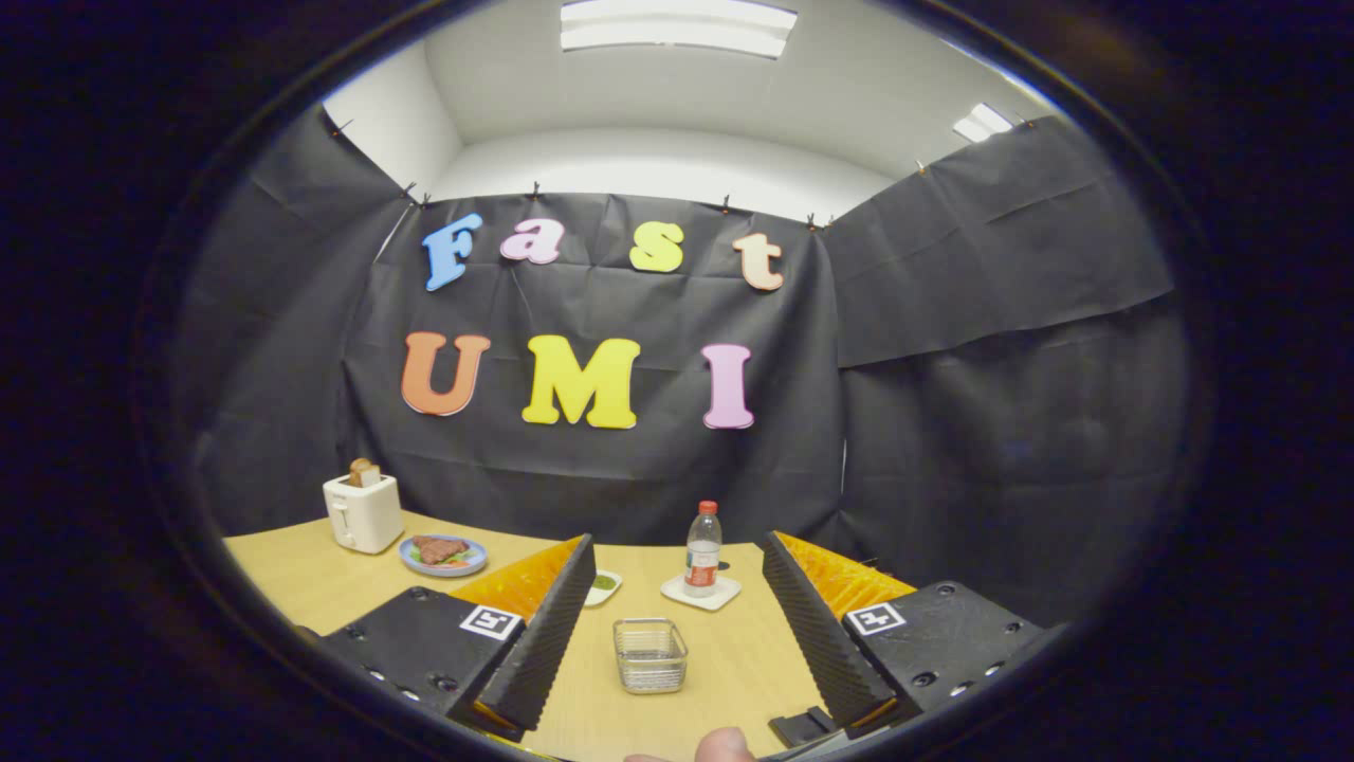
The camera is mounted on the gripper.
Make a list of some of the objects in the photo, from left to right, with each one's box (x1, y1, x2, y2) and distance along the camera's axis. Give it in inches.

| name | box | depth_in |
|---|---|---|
| orange letter | [401, 331, 491, 416] | 36.0 |
| steak | [413, 536, 469, 564] | 18.3 |
| blue letter | [422, 213, 482, 291] | 39.5 |
| pink letter | [500, 218, 565, 264] | 42.6 |
| yellow letter | [523, 335, 640, 429] | 39.7 |
| yellow letter | [629, 221, 684, 272] | 45.9 |
| white square plate | [660, 575, 742, 611] | 21.1 |
| plastic bottle | [683, 501, 721, 598] | 20.6 |
| pink letter | [701, 344, 754, 429] | 42.5 |
| pink letter | [732, 233, 784, 291] | 48.8 |

